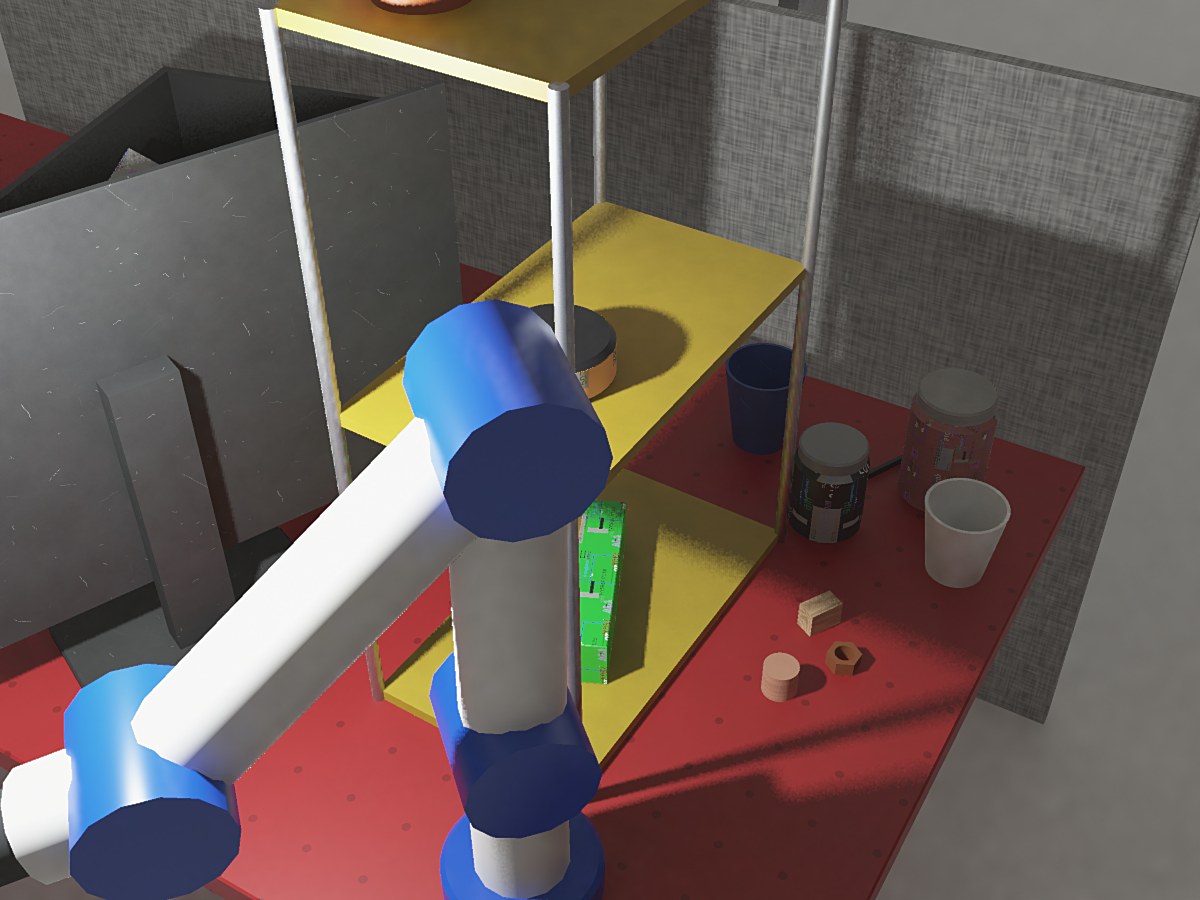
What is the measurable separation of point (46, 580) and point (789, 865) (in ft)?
2.02

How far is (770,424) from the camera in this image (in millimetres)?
1369

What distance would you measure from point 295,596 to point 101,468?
0.41 m

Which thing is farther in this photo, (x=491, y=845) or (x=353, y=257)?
(x=353, y=257)

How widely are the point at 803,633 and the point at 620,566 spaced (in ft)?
0.56

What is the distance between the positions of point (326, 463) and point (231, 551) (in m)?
0.15

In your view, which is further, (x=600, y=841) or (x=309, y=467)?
(x=309, y=467)

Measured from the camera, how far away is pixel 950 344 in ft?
5.62

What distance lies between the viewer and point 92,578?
1128 millimetres

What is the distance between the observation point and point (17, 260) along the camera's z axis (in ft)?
3.12

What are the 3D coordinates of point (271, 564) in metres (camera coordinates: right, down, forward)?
(-0.298, 0.104, 1.269)

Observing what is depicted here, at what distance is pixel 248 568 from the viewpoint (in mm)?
1265

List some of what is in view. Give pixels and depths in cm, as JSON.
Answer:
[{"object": "cup", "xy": [966, 512], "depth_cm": 126.9}, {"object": "nut", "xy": [843, 652], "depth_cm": 119.0}]

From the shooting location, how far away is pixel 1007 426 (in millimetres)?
1737

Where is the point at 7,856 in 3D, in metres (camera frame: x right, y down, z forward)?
(-0.327, 0.224, 0.772)

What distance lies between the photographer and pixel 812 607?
120.5 centimetres

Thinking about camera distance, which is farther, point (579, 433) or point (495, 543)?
point (495, 543)

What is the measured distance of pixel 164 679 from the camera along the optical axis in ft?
2.56
